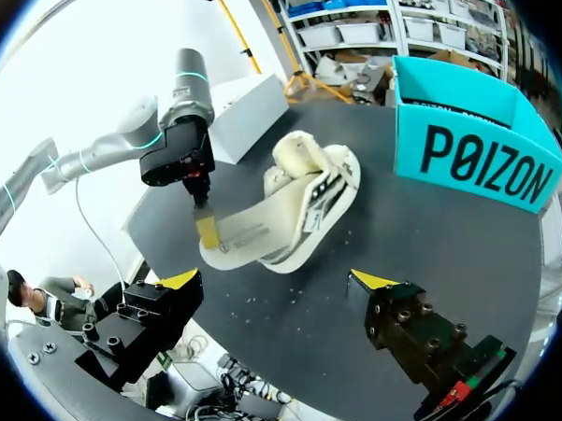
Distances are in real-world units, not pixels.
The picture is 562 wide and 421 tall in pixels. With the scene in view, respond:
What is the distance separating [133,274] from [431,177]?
2.018 metres

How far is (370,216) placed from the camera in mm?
307

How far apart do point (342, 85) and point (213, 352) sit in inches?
110.37

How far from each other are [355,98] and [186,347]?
96.16 inches

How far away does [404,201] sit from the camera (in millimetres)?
295

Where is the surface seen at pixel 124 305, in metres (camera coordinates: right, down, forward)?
(-0.070, 0.044, 0.061)

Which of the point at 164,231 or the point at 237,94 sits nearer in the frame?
the point at 164,231

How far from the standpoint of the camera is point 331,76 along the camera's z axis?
2001 mm

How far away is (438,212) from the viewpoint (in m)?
0.257

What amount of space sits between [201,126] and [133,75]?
1.525m

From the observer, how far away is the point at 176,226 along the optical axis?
18.89 inches

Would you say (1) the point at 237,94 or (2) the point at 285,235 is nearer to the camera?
(2) the point at 285,235

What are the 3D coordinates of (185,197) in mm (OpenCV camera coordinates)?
(-281, -37, 535)

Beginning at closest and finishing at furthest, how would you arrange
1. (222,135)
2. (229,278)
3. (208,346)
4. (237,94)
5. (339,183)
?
(339,183)
(229,278)
(222,135)
(237,94)
(208,346)

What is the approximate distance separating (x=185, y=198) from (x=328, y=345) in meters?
0.516

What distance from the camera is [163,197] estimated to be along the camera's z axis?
1.962 feet

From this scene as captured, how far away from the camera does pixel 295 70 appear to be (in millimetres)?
1900

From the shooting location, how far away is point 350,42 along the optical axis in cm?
139.2

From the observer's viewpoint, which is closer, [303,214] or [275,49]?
[303,214]

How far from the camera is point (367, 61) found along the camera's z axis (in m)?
1.574

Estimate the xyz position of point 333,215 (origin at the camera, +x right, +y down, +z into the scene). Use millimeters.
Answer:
(82, 7, 303)

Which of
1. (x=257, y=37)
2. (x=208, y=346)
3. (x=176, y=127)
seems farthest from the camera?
(x=257, y=37)

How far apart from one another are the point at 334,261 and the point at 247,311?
0.161 meters
